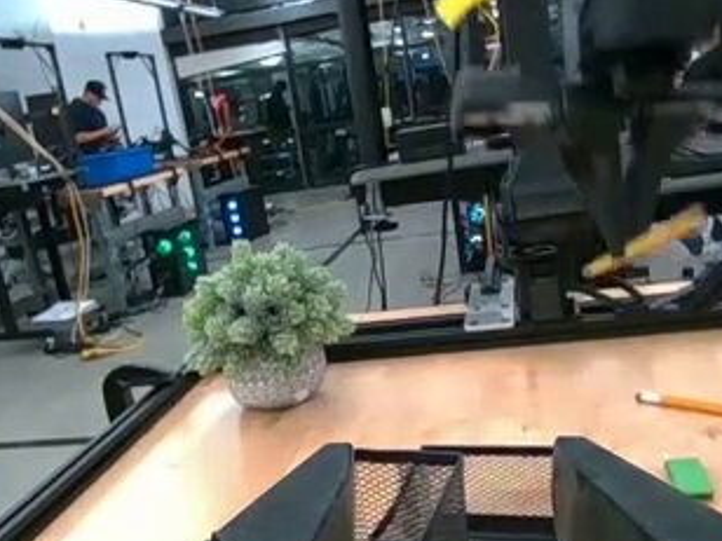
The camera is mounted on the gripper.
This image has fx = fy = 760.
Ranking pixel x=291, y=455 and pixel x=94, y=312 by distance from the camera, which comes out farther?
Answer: pixel x=94, y=312
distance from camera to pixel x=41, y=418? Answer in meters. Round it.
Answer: around 3.2m
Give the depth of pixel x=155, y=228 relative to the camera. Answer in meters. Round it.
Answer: around 5.0m
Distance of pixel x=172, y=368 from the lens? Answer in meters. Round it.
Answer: around 0.8m
